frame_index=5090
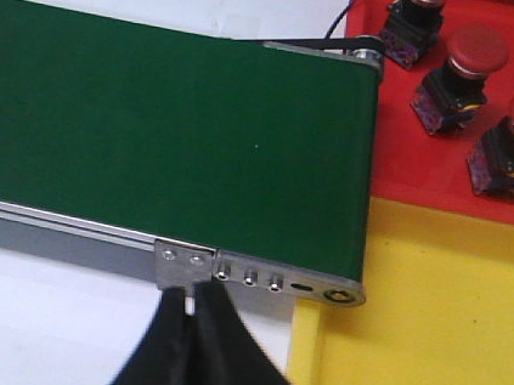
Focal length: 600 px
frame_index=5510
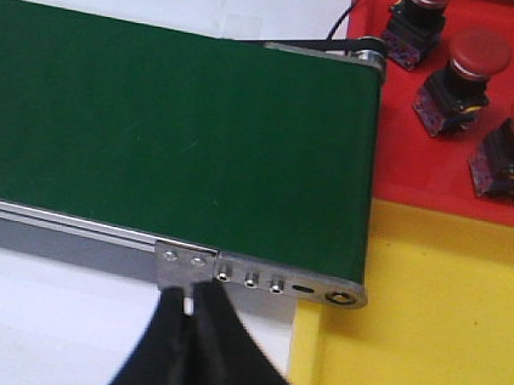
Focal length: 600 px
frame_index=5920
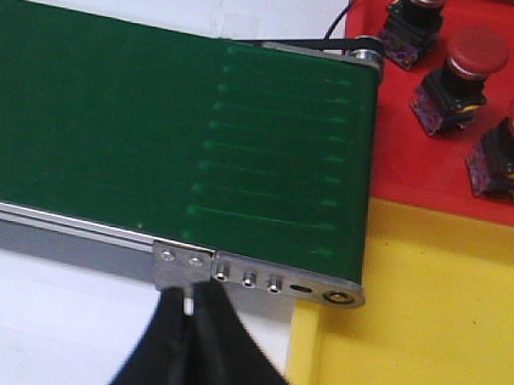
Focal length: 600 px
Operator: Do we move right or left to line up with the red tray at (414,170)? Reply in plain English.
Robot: Confirmed: right.
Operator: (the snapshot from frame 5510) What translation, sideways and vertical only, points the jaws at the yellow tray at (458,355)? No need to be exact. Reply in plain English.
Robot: Move 16 centimetres right and 16 centimetres down.
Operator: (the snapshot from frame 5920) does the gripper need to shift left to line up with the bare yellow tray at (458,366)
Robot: nope
